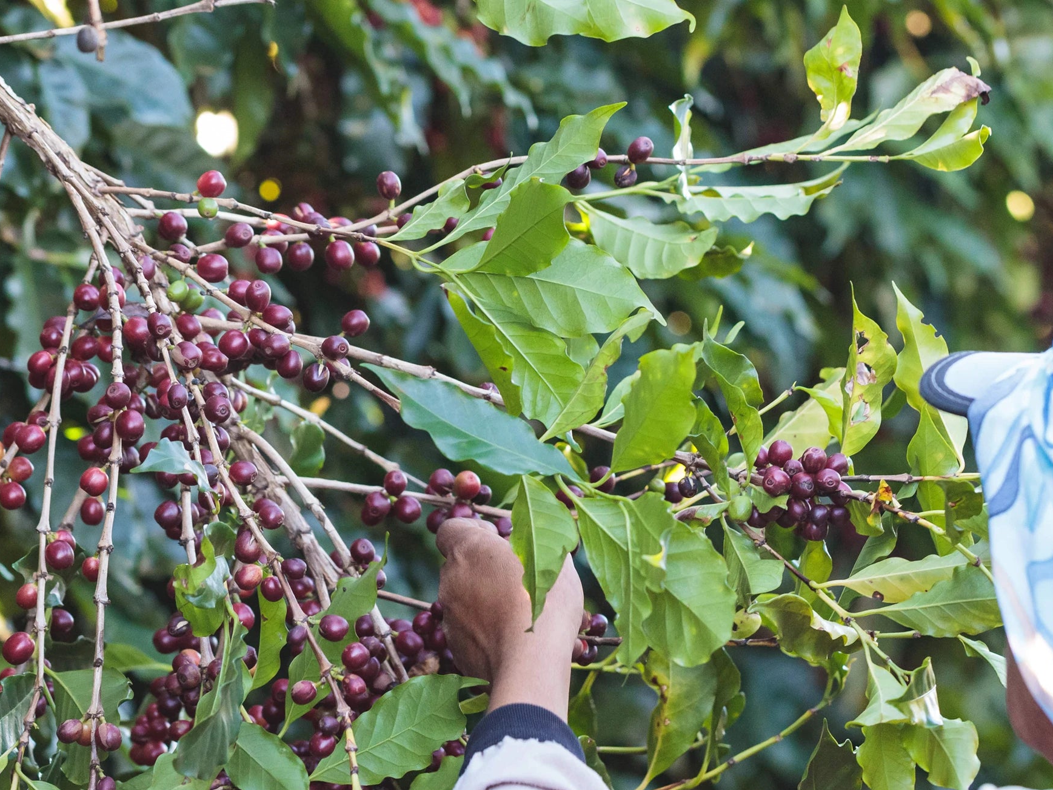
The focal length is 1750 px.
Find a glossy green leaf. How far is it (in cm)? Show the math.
Pixel: (560, 295)
Opposite edges: (465, 292), (647, 296)
Apparent size = sqrt((647 - 465)**2 + (296 - 292)**2) = 182 px
Actual size ~ 10.9 cm
Distance from the camera = focal length * actual size / apparent size = 1750 * 10.9 / 182 = 104.8 cm
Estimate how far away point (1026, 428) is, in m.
0.950
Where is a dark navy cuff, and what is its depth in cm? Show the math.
Pixel: (522, 728)
Opposite edges: (475, 728), (574, 733)
Apparent size = sqrt((574 - 475)**2 + (733 - 728)**2) = 99 px
Actual size ~ 5.7 cm
Distance from the camera = focal length * actual size / apparent size = 1750 * 5.7 / 99 = 100.8 cm
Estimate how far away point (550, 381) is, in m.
1.037
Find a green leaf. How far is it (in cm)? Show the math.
Pixel: (472, 428)
Opposite edges: (369, 367), (572, 474)
Apparent size = sqrt((572 - 369)**2 + (474 - 367)**2) = 229 px
Actual size ~ 13.1 cm
Distance from the camera = focal length * actual size / apparent size = 1750 * 13.1 / 229 = 100.1 cm
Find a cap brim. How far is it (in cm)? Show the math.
Pixel: (966, 378)
Opposite edges: (922, 398), (1035, 354)
Apparent size = sqrt((1035 - 922)**2 + (398 - 354)**2) = 121 px
Actual size ~ 7.1 cm
Distance from the camera = focal length * actual size / apparent size = 1750 * 7.1 / 121 = 102.7 cm
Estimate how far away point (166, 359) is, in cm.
101.3
